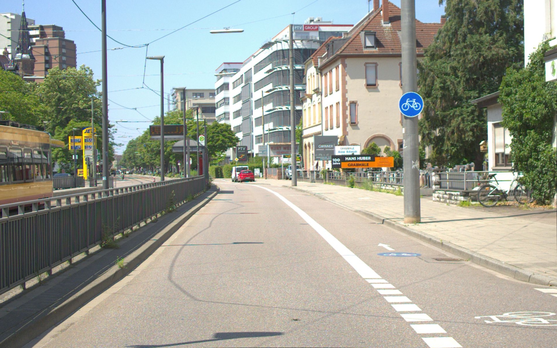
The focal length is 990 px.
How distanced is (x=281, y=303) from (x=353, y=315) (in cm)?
106

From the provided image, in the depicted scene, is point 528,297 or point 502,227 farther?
point 502,227

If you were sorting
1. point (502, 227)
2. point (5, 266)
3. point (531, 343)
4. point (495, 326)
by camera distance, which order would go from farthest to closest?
1. point (502, 227)
2. point (5, 266)
3. point (495, 326)
4. point (531, 343)

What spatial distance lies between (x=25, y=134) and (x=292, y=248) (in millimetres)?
21082

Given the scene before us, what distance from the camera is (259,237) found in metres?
21.4

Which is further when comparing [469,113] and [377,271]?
[469,113]

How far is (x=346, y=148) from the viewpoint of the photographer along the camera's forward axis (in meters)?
78.8

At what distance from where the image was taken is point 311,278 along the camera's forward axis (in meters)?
13.5

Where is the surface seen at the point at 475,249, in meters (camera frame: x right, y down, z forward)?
(3.41, 1.35, 17.04)

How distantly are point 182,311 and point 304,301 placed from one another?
147 cm

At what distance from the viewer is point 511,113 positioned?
109ft

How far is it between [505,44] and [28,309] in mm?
42364

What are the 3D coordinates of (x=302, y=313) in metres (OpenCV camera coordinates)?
(0.26, 1.42, 9.95)

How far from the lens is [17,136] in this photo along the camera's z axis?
35994 millimetres

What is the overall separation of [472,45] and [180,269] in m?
36.5

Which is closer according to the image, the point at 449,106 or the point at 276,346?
the point at 276,346

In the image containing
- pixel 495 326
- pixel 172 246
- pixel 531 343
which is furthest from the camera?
pixel 172 246

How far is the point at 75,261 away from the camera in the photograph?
13359mm

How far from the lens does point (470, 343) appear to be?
815 cm

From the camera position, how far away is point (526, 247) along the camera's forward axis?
16.9m

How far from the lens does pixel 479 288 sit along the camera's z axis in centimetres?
1216

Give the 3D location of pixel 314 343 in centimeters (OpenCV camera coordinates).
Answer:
(31, 141, 812)

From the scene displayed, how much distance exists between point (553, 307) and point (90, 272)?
5913 millimetres
